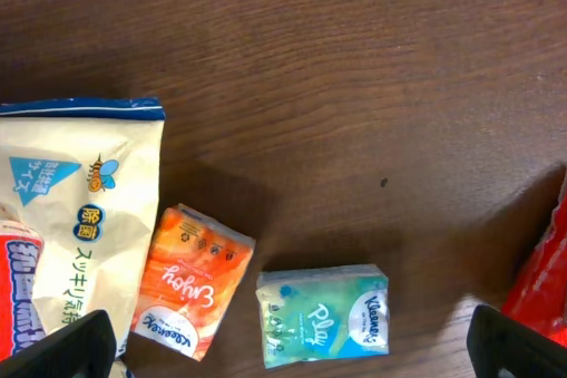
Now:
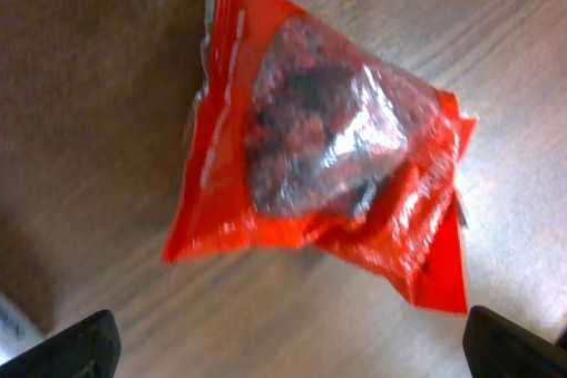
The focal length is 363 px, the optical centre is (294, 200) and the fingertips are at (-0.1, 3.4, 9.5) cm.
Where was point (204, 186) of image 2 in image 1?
[536, 290]
